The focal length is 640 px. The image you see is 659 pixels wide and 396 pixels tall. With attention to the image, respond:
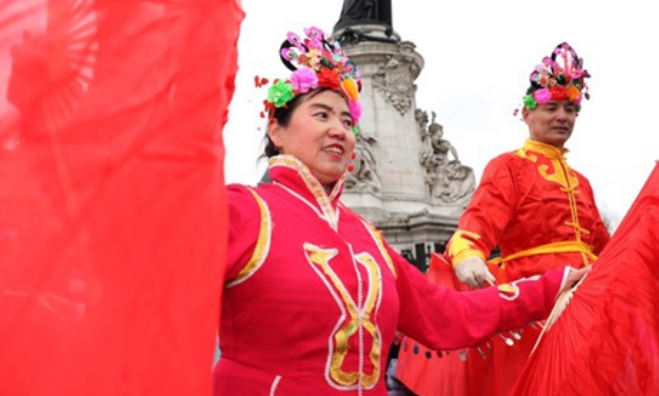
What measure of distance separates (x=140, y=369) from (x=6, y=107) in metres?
0.53

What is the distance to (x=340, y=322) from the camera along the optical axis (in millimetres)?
2067

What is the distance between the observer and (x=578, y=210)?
12.3 feet

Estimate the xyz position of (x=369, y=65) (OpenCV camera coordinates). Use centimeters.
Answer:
(97, -328, 1570)

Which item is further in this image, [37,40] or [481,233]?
[481,233]

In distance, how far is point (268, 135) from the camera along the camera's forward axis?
2695 millimetres

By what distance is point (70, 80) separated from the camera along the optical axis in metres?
1.20

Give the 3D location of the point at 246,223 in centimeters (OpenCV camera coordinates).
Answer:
(-27, 8, 206)

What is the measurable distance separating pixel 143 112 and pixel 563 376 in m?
1.93

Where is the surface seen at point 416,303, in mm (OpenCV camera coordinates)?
(338, 411, 2555)

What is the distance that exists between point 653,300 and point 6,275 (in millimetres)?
2312

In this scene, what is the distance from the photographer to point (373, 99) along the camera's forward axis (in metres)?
15.4

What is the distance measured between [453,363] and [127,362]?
269 cm

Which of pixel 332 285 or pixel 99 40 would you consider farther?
pixel 332 285

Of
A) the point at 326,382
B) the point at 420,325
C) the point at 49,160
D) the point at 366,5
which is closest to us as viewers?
the point at 49,160

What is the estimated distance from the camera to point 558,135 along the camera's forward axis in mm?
3958

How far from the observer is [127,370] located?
42.3 inches

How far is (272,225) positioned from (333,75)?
73cm

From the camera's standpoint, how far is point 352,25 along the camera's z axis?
16.4 m

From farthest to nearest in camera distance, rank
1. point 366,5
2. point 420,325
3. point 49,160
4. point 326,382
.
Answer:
point 366,5, point 420,325, point 326,382, point 49,160

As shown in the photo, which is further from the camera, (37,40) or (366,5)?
(366,5)

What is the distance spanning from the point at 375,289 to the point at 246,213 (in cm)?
51

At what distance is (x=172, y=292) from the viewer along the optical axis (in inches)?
46.8
